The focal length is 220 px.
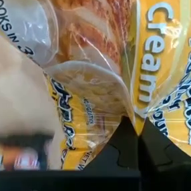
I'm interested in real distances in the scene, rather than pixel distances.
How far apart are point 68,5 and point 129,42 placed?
2.6 cm

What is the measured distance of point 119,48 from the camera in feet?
0.263

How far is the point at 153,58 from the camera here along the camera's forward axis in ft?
0.260

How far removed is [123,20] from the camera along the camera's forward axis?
7.6 cm

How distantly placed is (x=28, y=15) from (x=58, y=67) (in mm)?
22

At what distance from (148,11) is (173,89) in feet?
0.119

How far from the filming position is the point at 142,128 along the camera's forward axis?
0.086 m

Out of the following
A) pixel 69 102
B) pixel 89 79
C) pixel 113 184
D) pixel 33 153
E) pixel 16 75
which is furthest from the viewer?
pixel 16 75

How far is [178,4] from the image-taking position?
7.5 cm

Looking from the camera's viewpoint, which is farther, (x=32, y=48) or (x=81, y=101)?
(x=81, y=101)

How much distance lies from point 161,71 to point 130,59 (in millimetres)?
13

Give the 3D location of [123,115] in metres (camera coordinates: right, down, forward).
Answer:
(0.013, 0.010, 0.101)

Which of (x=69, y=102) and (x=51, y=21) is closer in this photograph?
(x=51, y=21)

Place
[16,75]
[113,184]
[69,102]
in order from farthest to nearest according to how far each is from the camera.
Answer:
[16,75]
[69,102]
[113,184]

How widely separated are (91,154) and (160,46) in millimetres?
67

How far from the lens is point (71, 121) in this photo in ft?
0.373

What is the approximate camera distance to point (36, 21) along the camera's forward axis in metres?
0.079

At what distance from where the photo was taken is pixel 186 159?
6.3 centimetres

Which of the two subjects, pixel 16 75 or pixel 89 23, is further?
pixel 16 75

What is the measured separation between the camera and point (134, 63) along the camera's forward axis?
0.264 feet

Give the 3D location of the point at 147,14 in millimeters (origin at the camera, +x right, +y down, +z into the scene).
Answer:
(18, -29, 74)

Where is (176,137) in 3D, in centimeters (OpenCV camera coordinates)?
(4.6, 2.3, 11.9)
